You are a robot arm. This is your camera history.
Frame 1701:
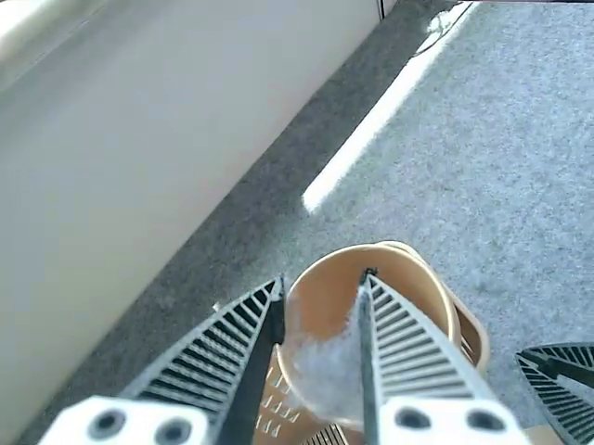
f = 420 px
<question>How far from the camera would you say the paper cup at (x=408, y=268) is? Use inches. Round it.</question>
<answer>The paper cup at (x=408, y=268) appears at a camera distance of 7 inches.</answer>
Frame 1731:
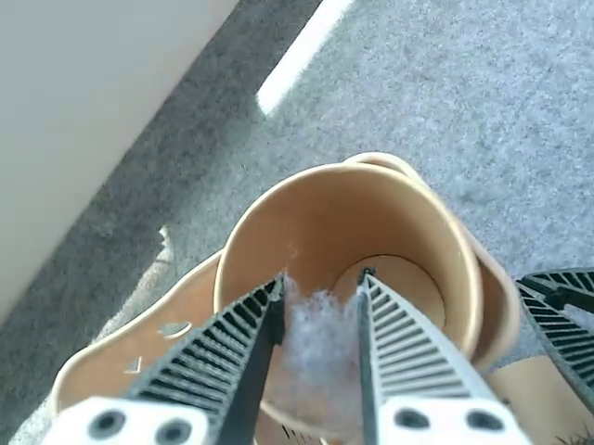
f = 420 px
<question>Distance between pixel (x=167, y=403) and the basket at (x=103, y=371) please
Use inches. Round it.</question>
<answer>In the real scene, pixel (x=167, y=403) and the basket at (x=103, y=371) are separated by 4 inches, point to point.</answer>
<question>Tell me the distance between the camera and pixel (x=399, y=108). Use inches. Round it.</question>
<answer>The estimated depth of pixel (x=399, y=108) from the camera is 13 inches.</answer>
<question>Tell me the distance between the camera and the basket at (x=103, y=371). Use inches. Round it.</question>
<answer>The scene depth at the basket at (x=103, y=371) is 6 inches.</answer>
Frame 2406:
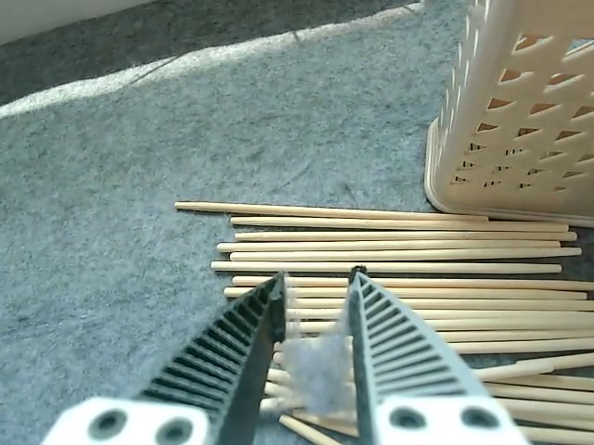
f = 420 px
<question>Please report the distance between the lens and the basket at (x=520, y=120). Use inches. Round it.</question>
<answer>The range from the camera to the basket at (x=520, y=120) is 7 inches.</answer>
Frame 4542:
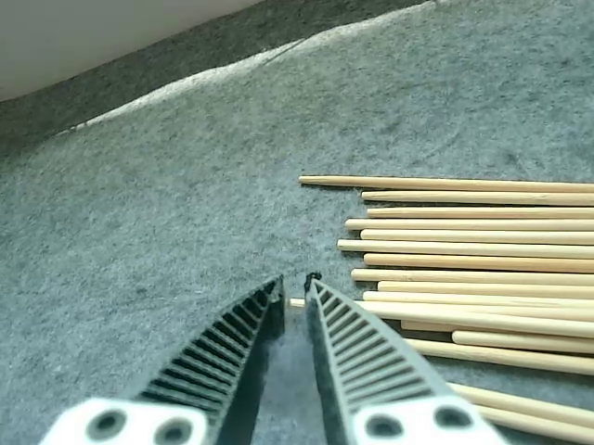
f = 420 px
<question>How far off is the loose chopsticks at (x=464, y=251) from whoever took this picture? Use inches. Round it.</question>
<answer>The range from the camera to the loose chopsticks at (x=464, y=251) is 7 inches.</answer>
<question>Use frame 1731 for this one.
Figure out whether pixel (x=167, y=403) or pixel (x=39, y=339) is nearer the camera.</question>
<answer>Comparing pixel (x=39, y=339) with pixel (x=167, y=403), the nearer to the camera is pixel (x=167, y=403).</answer>
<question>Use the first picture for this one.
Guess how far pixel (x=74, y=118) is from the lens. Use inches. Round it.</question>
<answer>The depth of pixel (x=74, y=118) is 14 inches.</answer>
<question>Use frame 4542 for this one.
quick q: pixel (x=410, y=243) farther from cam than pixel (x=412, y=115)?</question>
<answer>no</answer>
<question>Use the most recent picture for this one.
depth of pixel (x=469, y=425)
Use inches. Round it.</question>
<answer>Pixel (x=469, y=425) is at a depth of 3 inches.</answer>
